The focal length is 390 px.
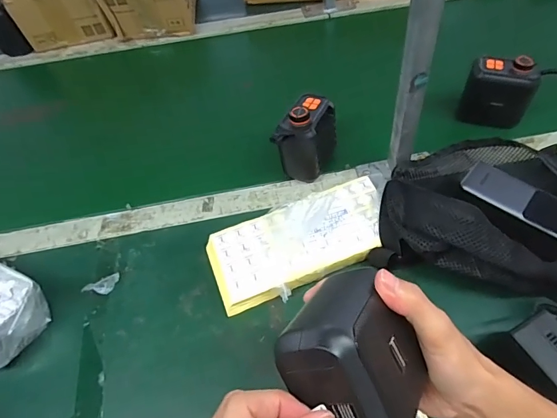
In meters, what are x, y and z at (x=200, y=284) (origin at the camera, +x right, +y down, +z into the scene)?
(-0.091, 0.089, 0.471)

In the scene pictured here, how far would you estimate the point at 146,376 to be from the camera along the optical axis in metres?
0.418

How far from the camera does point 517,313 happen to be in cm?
42.5

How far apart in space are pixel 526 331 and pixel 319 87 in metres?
0.623

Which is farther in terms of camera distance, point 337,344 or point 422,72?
point 422,72

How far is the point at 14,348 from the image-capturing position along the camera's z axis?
0.433 meters

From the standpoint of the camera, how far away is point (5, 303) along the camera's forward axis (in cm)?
43.1

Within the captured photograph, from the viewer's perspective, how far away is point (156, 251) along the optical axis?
503 mm

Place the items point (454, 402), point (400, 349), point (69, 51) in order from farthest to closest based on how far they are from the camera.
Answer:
1. point (69, 51)
2. point (454, 402)
3. point (400, 349)

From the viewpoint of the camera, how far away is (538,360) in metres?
0.322

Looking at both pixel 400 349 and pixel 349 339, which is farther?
pixel 400 349

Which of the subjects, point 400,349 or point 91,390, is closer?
point 400,349

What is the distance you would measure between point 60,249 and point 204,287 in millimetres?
203

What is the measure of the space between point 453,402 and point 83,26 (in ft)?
2.791

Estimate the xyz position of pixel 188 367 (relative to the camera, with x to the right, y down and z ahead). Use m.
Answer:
(-0.093, 0.165, 0.420)

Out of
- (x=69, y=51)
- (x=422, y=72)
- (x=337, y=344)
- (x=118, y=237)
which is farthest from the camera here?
(x=69, y=51)

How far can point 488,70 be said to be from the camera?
52.2 cm

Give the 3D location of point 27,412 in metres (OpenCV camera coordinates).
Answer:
(-0.250, 0.203, 0.412)

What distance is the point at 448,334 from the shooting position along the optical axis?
24.4cm

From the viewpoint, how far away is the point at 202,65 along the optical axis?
0.801 m

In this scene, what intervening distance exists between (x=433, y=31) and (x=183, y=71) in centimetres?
57.8

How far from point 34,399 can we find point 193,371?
16.1 cm

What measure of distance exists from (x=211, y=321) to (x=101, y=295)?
14.0 centimetres
